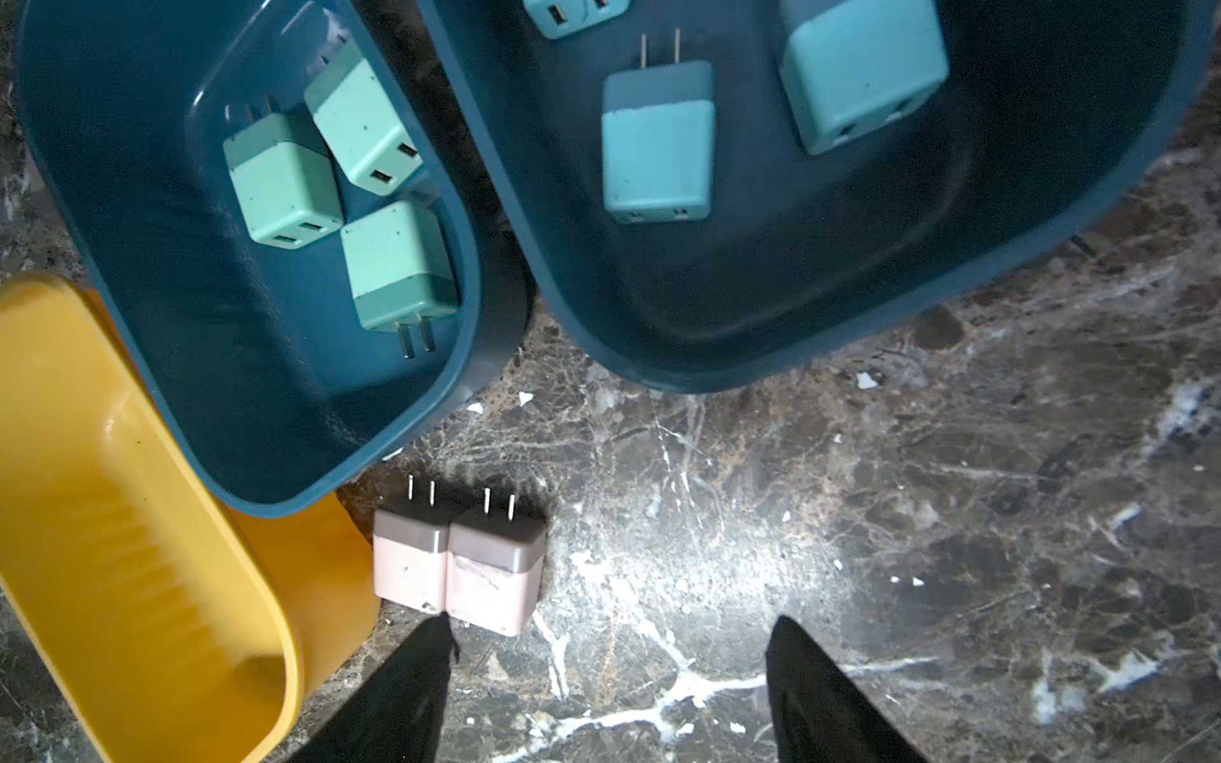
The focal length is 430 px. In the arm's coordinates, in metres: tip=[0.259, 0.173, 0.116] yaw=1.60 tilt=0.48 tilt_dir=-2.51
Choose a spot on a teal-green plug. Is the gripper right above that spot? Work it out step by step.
Teal-green plug: at (277, 160)
Going straight down, the gripper lands at: (673, 489)
Gap right in the picture ≈ -0.187 m
Gap up in the picture ≈ 0.144 m
Picture right, in the arm's axes = (cos(yaw), sin(yaw)) = (cos(1.60), sin(1.60)) = (-0.029, 1.000)
Picture up, in the arm's axes = (-sin(yaw), cos(yaw)) = (-1.000, -0.029)
Move = gap right × picture right + gap up × picture up = -0.187 × (-0.029, 1.000) + 0.144 × (-1.000, -0.029) = (-0.139, -0.191) m
Target = tip + move = (0.259, 0.173) + (-0.139, -0.191) = (0.120, -0.018) m
Distance to move = √((-0.139)² + (-0.191)²) = 0.236 m
Lined up (within 0.02 m)? 0.236 ≥ 0.02, so no
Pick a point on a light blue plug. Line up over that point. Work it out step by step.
Light blue plug: at (862, 59)
Going straight down, the gripper lands at: (673, 489)
Gap right in the picture ≈ 0.062 m
Gap up in the picture ≈ 0.146 m
Picture right, in the arm's axes = (cos(yaw), sin(yaw)) = (cos(1.60), sin(1.60)) = (-0.029, 1.000)
Picture up, in the arm's axes = (-sin(yaw), cos(yaw)) = (-1.000, -0.029)
Move = gap right × picture right + gap up × picture up = 0.062 × (-0.029, 1.000) + 0.146 × (-1.000, -0.029) = (-0.148, 0.058) m
Target = tip + move = (0.259, 0.173) + (-0.148, 0.058) = (0.111, 0.231) m
Distance to move = √((-0.148)² + 0.058²) = 0.159 m
Lined up before the move (within 0.02 m)? 0.159 ≥ 0.02, so no
